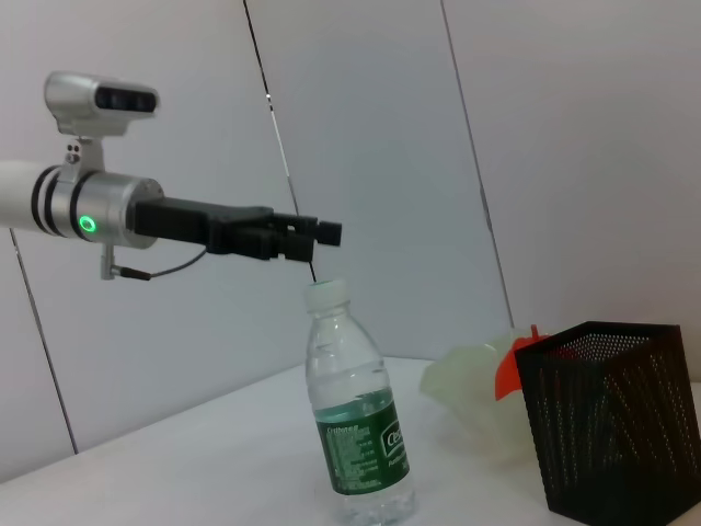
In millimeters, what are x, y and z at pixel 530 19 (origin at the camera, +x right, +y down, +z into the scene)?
(165, -234, 638)

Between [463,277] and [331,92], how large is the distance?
32.3 cm

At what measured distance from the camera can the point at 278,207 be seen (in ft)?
3.44

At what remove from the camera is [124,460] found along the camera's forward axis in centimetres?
78.1

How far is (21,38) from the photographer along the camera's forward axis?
34.12 inches

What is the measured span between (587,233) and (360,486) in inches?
13.45

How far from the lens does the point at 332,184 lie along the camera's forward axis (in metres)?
0.97

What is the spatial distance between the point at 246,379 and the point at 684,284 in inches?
25.14

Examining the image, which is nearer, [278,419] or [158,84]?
[278,419]

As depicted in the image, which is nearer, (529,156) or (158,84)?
(529,156)

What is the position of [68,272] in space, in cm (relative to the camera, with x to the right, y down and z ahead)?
(-38.2, 1.0, 88.2)

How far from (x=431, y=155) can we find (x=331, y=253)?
0.29m

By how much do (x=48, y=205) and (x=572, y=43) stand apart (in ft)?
1.53

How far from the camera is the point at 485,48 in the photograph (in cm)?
68.9

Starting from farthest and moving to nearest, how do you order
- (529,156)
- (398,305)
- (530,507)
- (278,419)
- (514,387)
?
(398,305)
(278,419)
(529,156)
(514,387)
(530,507)

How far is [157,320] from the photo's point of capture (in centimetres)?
93.9

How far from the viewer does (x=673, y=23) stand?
1.753 ft

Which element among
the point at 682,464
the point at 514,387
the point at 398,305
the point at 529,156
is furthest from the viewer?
the point at 398,305

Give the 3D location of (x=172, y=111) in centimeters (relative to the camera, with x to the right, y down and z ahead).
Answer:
(-26.8, -22.2, 96.6)

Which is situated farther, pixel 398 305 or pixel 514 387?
pixel 398 305

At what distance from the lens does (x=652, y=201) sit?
1.930 feet

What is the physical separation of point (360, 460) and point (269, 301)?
0.59 meters

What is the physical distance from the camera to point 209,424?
0.84 m
